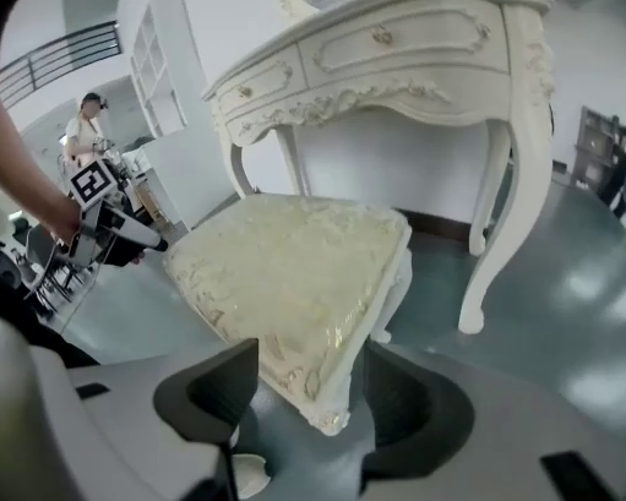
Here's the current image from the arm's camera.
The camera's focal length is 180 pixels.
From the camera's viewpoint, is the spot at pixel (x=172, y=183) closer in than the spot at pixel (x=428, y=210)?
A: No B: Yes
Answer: A
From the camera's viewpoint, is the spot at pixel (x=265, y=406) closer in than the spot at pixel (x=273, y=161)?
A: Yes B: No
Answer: A
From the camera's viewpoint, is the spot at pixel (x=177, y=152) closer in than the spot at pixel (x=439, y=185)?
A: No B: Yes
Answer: A
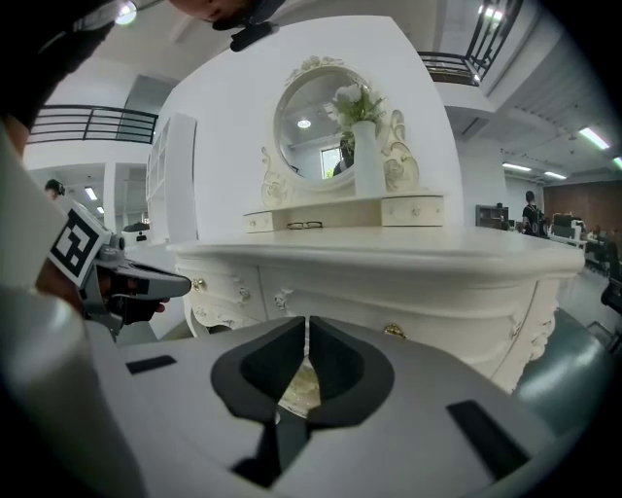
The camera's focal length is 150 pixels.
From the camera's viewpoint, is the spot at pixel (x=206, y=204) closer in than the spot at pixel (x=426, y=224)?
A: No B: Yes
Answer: A
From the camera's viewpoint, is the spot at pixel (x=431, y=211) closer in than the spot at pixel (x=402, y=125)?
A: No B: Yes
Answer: B
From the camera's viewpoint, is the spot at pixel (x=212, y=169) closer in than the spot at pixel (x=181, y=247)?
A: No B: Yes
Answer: A
